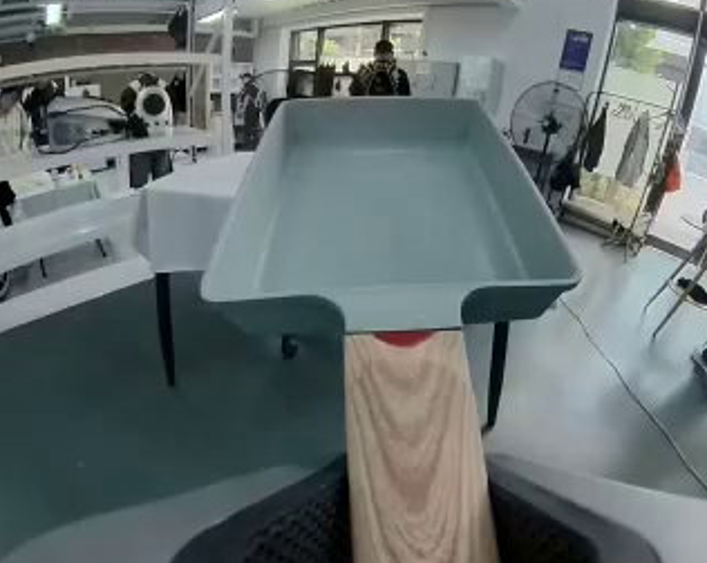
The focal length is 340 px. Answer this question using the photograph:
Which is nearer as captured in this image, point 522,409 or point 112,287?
point 522,409

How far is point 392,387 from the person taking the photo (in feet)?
0.30

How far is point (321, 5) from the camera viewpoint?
473.7 centimetres

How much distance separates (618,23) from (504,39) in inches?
52.23

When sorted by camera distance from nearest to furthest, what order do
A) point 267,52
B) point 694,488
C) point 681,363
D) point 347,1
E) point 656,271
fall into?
point 694,488
point 681,363
point 656,271
point 347,1
point 267,52

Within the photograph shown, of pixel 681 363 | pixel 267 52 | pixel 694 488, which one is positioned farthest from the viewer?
pixel 267 52

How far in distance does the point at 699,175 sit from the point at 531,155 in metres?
1.93

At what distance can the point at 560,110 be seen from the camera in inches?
118.54

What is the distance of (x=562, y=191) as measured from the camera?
3.22 m

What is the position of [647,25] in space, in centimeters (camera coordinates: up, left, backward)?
(282.2, -295.4, -223.5)

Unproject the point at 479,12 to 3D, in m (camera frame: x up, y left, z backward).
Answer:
(3.366, -1.407, -3.335)

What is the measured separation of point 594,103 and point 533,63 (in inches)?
33.20

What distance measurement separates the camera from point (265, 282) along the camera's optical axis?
16.2 cm

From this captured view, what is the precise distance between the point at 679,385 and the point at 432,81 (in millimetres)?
4007

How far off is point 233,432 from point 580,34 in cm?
450.5

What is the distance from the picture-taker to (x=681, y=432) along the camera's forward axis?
0.96m

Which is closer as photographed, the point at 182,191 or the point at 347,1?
the point at 182,191

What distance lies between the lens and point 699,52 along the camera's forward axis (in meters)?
1.96

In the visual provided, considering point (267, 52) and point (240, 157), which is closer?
point (240, 157)

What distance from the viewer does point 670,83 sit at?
2286 mm

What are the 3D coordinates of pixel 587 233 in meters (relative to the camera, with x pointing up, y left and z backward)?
(0.559, -2.554, -3.152)

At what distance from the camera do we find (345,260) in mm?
163

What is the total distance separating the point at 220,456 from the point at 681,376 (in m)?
2.16
